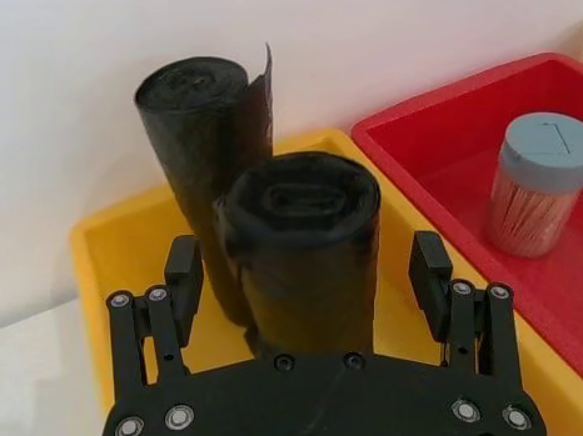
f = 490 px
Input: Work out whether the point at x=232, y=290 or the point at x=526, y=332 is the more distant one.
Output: point at x=232, y=290
